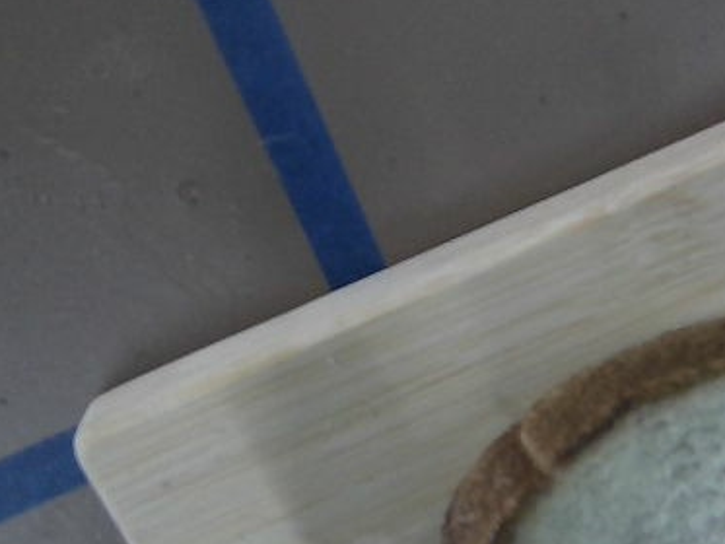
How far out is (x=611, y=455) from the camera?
0.132 metres

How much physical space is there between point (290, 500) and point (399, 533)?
0.018m

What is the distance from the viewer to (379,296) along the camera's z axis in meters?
0.138

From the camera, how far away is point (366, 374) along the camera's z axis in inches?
5.43

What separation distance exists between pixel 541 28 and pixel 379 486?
7.7 centimetres

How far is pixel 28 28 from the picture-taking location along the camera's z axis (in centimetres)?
13.8

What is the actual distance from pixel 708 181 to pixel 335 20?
62mm

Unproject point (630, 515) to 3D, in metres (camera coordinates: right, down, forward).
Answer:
(0.041, 0.037, 0.134)

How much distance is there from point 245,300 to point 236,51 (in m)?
0.038

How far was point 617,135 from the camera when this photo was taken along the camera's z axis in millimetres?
148

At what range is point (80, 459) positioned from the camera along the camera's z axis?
0.453 feet

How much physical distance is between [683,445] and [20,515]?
108mm

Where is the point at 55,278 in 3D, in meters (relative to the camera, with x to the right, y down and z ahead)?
(-0.047, 0.001, 0.146)

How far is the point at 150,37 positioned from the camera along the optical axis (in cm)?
13.9

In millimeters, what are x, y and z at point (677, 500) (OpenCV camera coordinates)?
(48, 35, 134)

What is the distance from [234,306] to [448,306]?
0.036 metres

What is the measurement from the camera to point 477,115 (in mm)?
145

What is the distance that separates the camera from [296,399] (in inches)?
5.43
